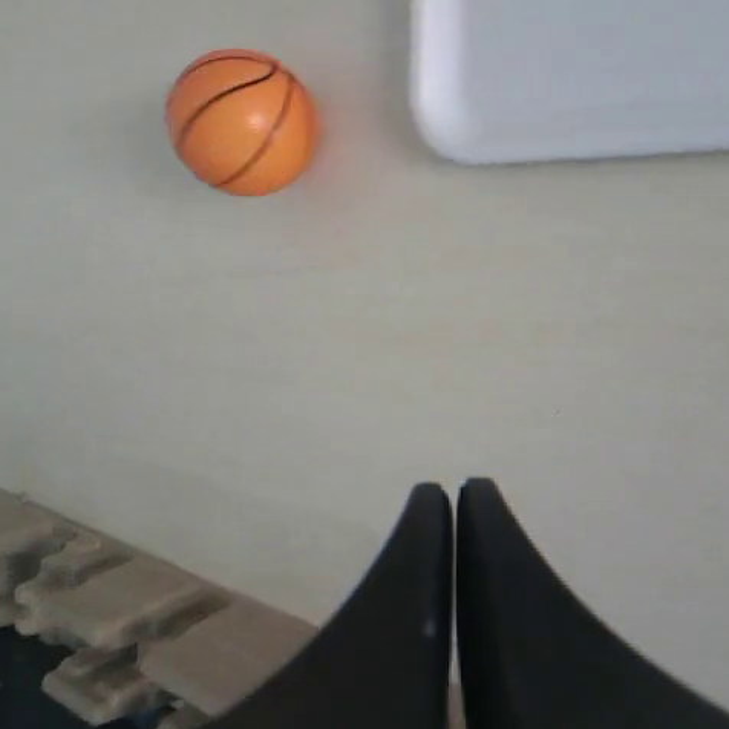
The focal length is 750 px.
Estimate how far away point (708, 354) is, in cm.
24.3
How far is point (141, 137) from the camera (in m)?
0.419
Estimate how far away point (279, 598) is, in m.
0.367
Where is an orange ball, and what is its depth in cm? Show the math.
Pixel: (241, 114)
Edge pixels: (193, 171), (290, 74)
Span in pixels = √((290 − 193)² + (171 − 74)²) = 137 px
Actual span ≈ 5.6 cm
Depth = focal length × actual span ÷ span in pixels = 750 × 5.6 ÷ 137 = 30.7 cm
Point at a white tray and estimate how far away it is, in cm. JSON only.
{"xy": [519, 80], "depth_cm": 27.9}
